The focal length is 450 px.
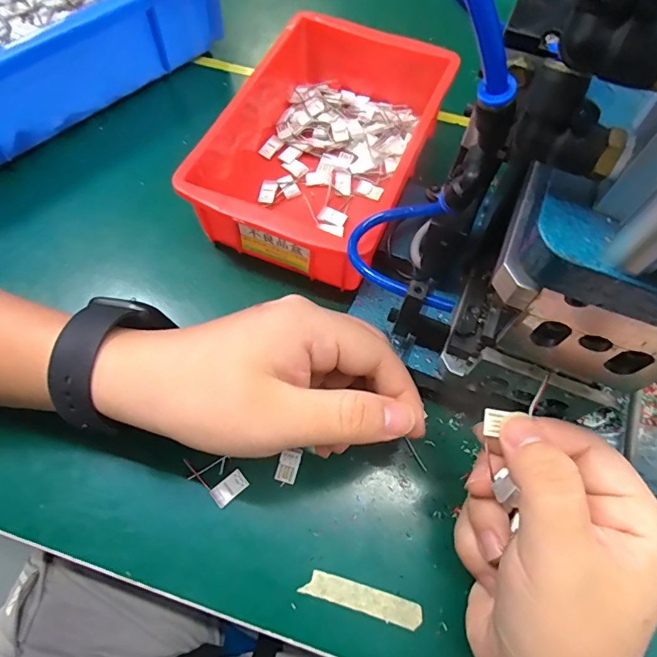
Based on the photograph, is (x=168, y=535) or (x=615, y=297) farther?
(x=168, y=535)

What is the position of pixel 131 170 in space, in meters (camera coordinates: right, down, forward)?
(-0.156, -0.126, 0.359)

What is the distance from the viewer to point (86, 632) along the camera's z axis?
39.5 centimetres

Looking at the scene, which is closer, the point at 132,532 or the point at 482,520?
the point at 482,520

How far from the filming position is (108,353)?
0.20 metres

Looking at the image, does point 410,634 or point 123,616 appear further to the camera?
point 123,616

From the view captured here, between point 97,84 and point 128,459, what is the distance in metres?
0.29

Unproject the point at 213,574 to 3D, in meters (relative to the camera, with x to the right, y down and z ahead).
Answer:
(-0.062, 0.133, 0.243)

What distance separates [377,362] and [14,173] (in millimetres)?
337

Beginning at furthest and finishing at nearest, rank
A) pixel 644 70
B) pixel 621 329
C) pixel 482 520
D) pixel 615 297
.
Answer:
pixel 482 520, pixel 621 329, pixel 615 297, pixel 644 70

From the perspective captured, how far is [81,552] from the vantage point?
25.0 cm

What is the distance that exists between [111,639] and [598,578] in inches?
16.46

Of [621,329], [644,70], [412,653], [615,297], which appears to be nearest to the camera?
[644,70]

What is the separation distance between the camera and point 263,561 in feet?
0.81

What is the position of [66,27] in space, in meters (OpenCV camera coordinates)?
(-0.177, -0.203, 0.305)

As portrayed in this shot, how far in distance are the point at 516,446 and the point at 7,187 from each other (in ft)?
1.30

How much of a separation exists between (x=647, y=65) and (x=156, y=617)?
0.51 metres

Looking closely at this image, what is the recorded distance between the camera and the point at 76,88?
0.34 metres

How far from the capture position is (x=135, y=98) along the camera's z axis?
38.8 cm

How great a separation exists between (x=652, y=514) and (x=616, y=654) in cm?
5.1

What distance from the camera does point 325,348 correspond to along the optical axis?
0.638 feet

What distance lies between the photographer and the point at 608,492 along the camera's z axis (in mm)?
181

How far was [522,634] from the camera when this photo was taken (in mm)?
169
